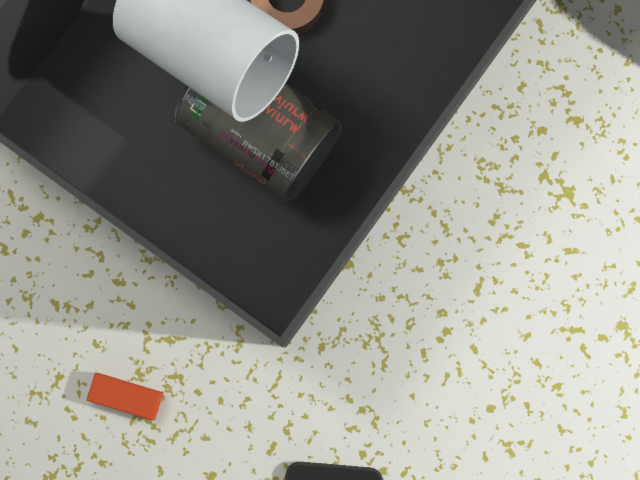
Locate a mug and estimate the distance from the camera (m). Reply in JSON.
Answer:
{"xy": [213, 48], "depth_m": 0.658}

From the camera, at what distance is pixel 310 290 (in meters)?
0.789

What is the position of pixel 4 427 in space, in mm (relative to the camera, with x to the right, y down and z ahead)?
(-246, 146, 778)

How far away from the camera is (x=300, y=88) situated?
31.72 inches

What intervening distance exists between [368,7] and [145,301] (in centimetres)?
29.8

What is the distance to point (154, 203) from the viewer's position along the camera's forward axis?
795 mm

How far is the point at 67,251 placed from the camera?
0.793 metres

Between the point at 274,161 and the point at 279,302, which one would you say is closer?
the point at 274,161

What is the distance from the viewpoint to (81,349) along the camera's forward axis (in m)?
0.785

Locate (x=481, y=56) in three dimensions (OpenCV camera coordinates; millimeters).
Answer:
(131, -149, 810)

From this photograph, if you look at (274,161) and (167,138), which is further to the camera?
(167,138)

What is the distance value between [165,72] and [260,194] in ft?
0.414

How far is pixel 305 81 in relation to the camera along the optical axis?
2.645 feet

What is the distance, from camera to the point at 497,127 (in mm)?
807

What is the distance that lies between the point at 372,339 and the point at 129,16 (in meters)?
0.307

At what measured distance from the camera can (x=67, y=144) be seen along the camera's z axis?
31.47 inches

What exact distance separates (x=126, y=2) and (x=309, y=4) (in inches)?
6.70
